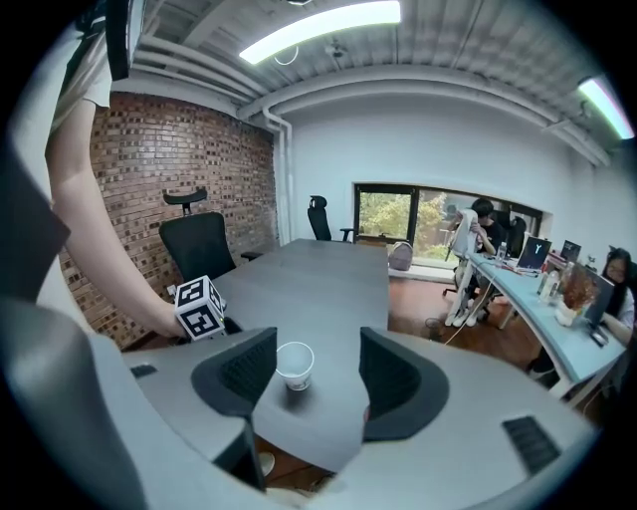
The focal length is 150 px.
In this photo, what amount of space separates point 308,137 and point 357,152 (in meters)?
0.77

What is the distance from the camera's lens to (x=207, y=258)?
0.93 metres

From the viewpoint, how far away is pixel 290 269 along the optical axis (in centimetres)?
76.8

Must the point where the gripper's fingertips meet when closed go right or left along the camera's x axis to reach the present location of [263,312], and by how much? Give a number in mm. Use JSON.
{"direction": "left", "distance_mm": 181}

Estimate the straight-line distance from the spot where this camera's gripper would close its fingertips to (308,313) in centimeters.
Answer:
38.8

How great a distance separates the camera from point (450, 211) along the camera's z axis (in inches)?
67.03

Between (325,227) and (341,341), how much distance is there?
154.9cm

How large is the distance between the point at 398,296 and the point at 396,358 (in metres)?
1.85

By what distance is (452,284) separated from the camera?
5.653 ft

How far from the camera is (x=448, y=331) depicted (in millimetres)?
1044

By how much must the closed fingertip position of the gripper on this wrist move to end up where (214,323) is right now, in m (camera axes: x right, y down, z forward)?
(-0.171, 0.062, 0.104)

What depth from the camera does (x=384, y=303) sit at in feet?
1.65

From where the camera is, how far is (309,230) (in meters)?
2.38

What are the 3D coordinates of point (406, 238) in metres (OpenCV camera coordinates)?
(1.297, -0.249, 2.063)

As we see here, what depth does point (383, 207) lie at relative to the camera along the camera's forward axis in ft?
6.74

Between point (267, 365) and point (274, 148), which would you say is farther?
point (274, 148)

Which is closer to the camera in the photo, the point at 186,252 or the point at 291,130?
the point at 186,252

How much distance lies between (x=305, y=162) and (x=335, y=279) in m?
2.02

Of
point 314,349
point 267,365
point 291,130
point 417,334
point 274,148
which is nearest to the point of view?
point 267,365

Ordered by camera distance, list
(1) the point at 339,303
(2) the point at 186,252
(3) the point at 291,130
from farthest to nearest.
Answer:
(3) the point at 291,130 → (2) the point at 186,252 → (1) the point at 339,303

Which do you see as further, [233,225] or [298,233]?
[298,233]

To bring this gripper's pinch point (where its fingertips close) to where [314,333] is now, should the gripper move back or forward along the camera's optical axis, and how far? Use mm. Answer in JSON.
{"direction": "forward", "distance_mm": 285}

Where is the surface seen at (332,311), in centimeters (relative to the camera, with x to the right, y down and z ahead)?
(4.3, 18.4, 47.5)

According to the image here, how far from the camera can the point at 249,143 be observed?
1667mm

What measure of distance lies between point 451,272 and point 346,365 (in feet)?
8.21

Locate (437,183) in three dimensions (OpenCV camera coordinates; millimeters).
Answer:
(1513, -921, 1539)

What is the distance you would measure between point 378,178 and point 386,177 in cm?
10.5
